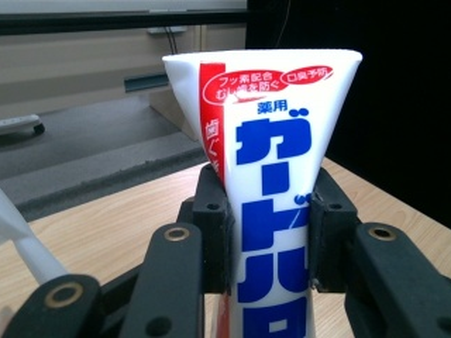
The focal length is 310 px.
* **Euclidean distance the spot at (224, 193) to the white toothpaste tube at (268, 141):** 19 millimetres
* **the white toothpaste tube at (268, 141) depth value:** 82 millimetres
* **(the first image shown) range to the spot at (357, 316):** 71 millimetres
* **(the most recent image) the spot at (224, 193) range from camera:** 86 millimetres
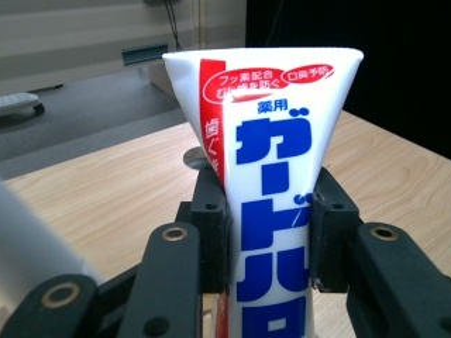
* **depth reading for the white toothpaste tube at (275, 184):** 83 millimetres
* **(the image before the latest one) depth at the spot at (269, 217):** 85 millimetres
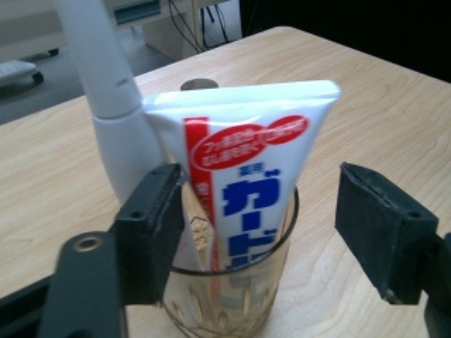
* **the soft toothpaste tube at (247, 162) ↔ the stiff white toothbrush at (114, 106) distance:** 52 millimetres
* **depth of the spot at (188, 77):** 419 millimetres
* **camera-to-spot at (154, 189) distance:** 82 millimetres
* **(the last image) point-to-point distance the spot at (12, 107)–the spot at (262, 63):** 1406 millimetres
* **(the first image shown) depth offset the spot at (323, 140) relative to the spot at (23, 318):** 33 millimetres
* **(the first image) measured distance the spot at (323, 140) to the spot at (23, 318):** 78 millimetres
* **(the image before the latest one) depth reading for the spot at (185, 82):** 85 millimetres
